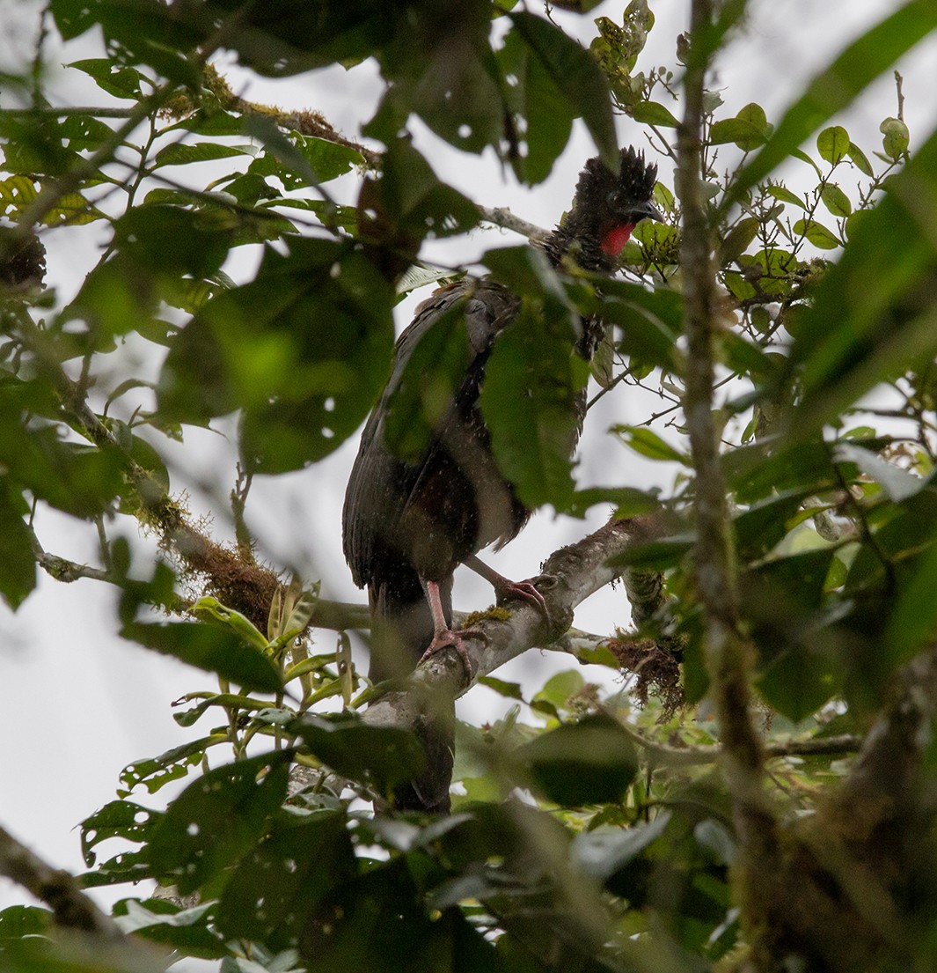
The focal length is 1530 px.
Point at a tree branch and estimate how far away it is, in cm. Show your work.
Position in the image: (519, 627)
Opposite edges: (373, 724), (646, 524)
Span in the image = sqrt((646 - 373)^2 + (724 - 524)^2) = 338 px
Real span: about 32.9 cm
Depth = focal length * real span / span in the image = 1530 * 32.9 / 338 = 148.9 cm
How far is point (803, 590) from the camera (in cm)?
83.9
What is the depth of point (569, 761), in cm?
80.3
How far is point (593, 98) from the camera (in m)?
0.821
